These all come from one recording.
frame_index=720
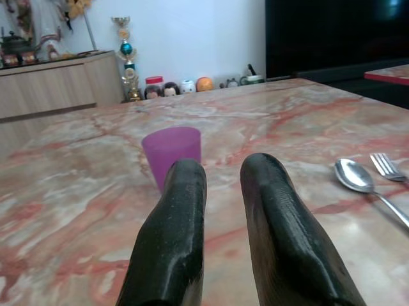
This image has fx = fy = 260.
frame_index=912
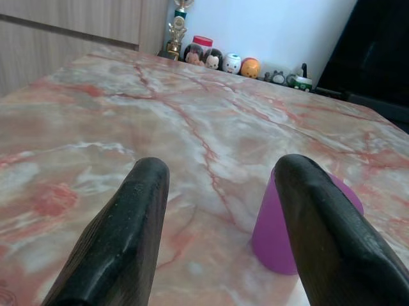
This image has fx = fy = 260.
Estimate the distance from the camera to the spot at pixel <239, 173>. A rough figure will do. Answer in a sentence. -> The depth of the spot at pixel <239, 173> is 35 cm.
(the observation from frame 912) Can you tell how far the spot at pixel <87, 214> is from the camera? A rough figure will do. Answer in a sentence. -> From the lens, the spot at pixel <87, 214> is about 24 cm away.
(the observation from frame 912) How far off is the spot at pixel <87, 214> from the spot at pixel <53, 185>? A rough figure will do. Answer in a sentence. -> In the real scene, the spot at pixel <53, 185> and the spot at pixel <87, 214> are separated by 5 cm, point to point.
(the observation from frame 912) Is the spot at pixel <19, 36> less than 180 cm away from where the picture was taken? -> yes
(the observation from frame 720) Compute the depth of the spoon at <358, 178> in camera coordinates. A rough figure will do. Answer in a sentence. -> The distance from the camera to the spoon at <358, 178> is 31 cm.
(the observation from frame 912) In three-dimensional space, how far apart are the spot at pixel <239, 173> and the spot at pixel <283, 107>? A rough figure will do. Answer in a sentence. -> From the spot at pixel <239, 173> to the spot at pixel <283, 107> it is 36 cm.
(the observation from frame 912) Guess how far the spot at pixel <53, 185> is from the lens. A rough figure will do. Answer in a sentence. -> The spot at pixel <53, 185> appears at a camera distance of 26 cm.
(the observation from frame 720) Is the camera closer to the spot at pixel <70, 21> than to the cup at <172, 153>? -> no
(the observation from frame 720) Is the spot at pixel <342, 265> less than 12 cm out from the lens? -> yes
